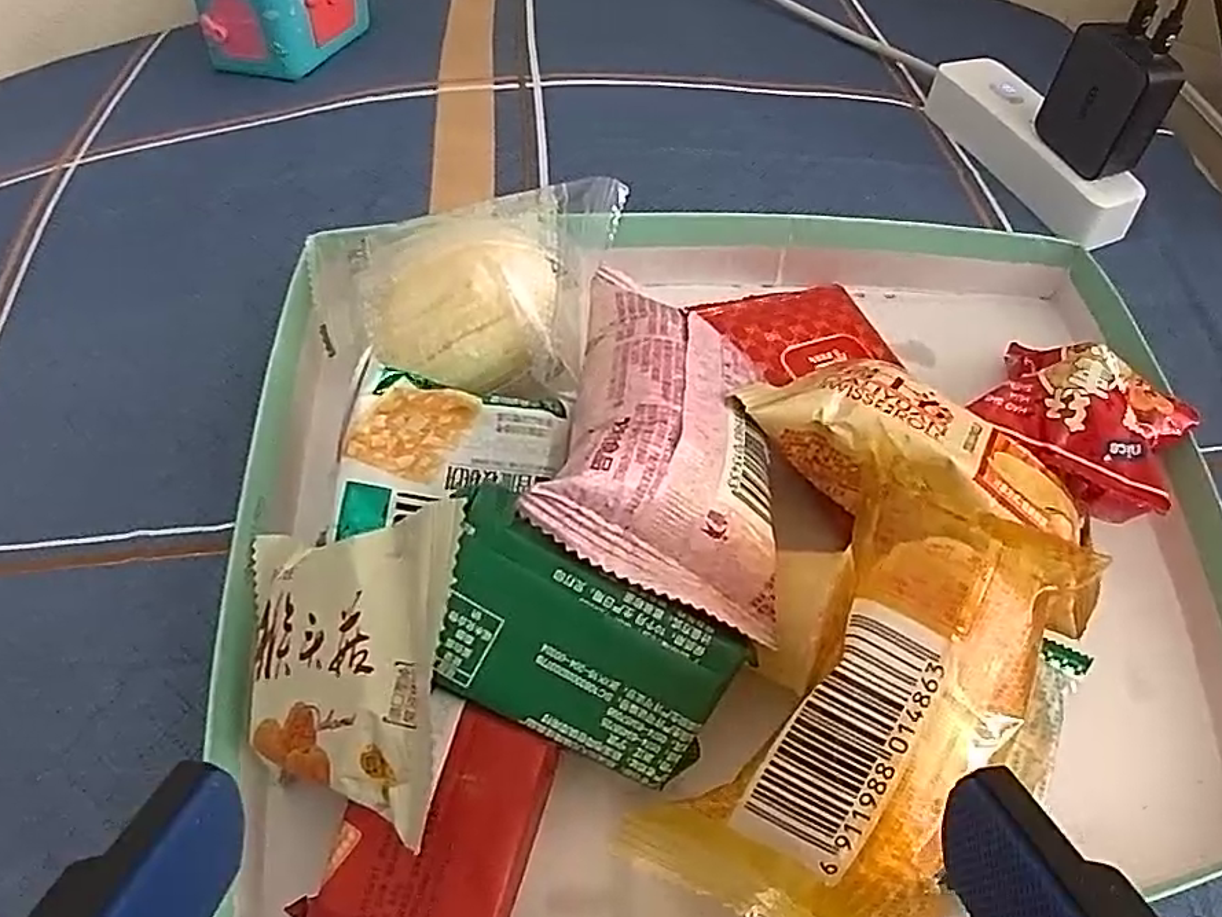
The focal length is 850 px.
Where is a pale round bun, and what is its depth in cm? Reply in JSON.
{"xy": [468, 299], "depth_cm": 22.6}
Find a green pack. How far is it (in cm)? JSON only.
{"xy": [558, 646], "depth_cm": 18.3}
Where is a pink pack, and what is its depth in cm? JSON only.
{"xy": [657, 498], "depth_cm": 17.7}
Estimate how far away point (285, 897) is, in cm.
18.9
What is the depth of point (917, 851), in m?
0.142
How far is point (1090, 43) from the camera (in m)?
0.264
